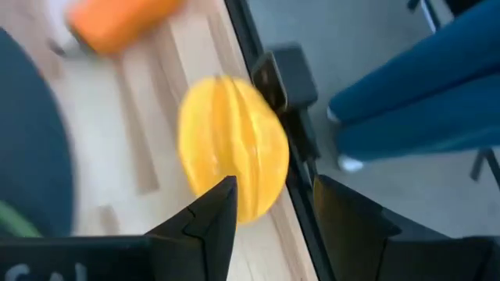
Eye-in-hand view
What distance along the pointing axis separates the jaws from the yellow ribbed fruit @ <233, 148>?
49 millimetres
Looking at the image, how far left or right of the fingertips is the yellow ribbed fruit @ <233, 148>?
22 millimetres left
